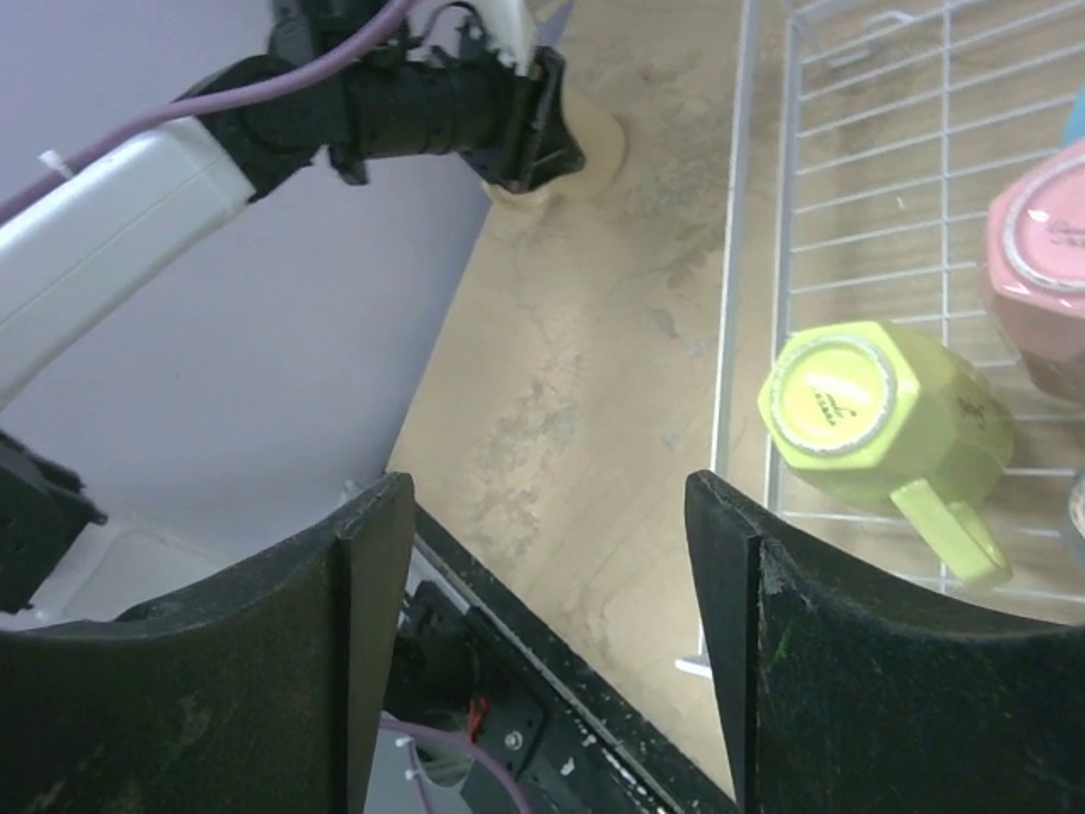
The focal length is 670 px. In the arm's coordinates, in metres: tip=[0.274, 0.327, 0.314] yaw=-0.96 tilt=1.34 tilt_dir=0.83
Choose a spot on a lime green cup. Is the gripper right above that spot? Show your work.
Lime green cup: pixel (865, 409)
Going straight down, the gripper lands at: (947, 585)
Gap right in the picture ≈ 0.024 m (as if seen from straight overhead; perspective puts the point's pixel left of the landing spot)
Gap up in the picture ≈ 0.050 m
Picture right, in the arm's axes = (cos(yaw), sin(yaw)) = (cos(-0.96), sin(-0.96)) = (0.574, -0.819)
Picture up, in the arm's axes = (-sin(yaw), cos(yaw)) = (0.819, 0.574)
Move = gap right · picture right + gap up · picture up = 0.024 · (0.574, -0.819) + 0.050 · (0.819, 0.574) = (0.055, 0.009) m
Target = tip + move = (0.274, 0.327) + (0.055, 0.009) = (0.329, 0.336) m
Distance to move = √(0.055² + 0.009²) = 0.056 m
Lined up (within 0.02 m)? 0.056 ≥ 0.02, so no
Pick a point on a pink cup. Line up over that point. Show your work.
Pink cup: pixel (1043, 255)
Going straight down, the gripper lands at: (947, 585)
Gap right in the picture ≈ 0.089 m
Gap up in the picture ≈ 0.087 m
Picture right, in the arm's axes = (cos(yaw), sin(yaw)) = (cos(-0.96), sin(-0.96)) = (0.574, -0.819)
Picture up, in the arm's axes = (-sin(yaw), cos(yaw)) = (0.819, 0.574)
Move = gap right · picture right + gap up · picture up = 0.089 · (0.574, -0.819) + 0.087 · (0.819, 0.574) = (0.122, -0.023) m
Target = tip + move = (0.274, 0.327) + (0.122, -0.023) = (0.396, 0.304) m
Distance to move = √(0.122² + (-0.023)²) = 0.124 m
Lined up to begin with (within 0.02 m)? 0.124 ≥ 0.02, so no
